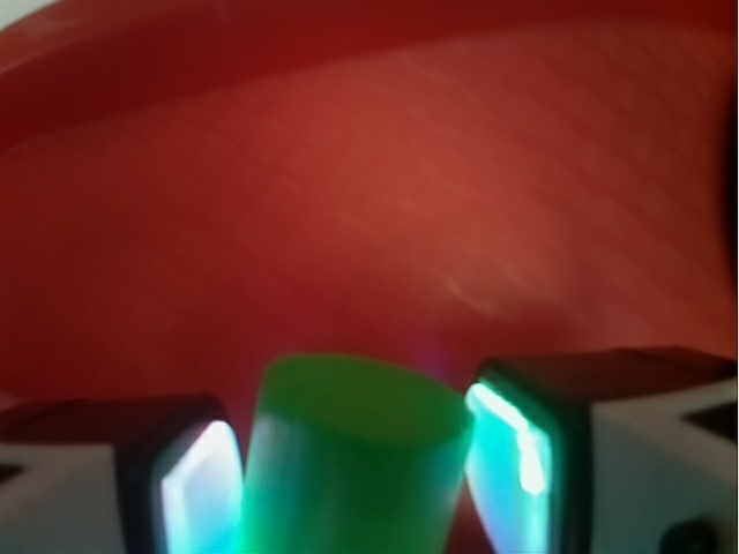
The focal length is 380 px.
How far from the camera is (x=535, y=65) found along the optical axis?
0.237 feet

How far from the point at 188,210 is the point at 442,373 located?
5.8cm

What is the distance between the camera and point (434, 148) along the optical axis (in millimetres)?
73

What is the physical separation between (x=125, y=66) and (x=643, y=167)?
0.331ft

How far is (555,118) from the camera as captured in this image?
0.072 metres

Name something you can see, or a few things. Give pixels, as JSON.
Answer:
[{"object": "cylinder", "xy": [346, 462]}]

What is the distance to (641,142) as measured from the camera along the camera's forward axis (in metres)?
0.072

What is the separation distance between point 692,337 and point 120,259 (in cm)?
11.7

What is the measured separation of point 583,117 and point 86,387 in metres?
0.113

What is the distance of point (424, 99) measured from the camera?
72 millimetres

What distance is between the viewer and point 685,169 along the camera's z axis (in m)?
0.072

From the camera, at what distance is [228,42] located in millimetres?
64

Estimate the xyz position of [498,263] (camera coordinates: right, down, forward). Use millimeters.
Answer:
(28, -4, 73)

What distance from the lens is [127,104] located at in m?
0.071

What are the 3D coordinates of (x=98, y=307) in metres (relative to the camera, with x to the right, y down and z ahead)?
(-0.050, 0.005, 0.073)
